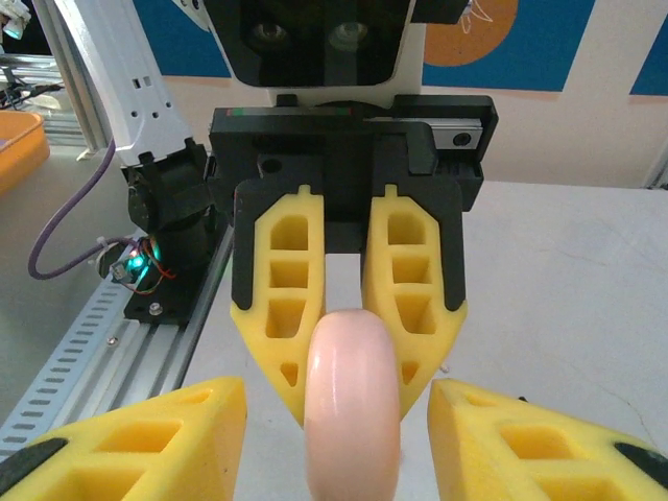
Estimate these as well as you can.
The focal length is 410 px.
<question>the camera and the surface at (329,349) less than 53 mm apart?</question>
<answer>no</answer>
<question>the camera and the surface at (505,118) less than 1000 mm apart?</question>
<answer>yes</answer>
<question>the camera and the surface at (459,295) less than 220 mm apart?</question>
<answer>yes</answer>
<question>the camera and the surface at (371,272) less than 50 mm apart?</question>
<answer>no</answer>
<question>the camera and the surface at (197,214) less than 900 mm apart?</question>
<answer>yes</answer>
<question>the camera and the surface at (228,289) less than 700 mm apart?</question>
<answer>yes</answer>
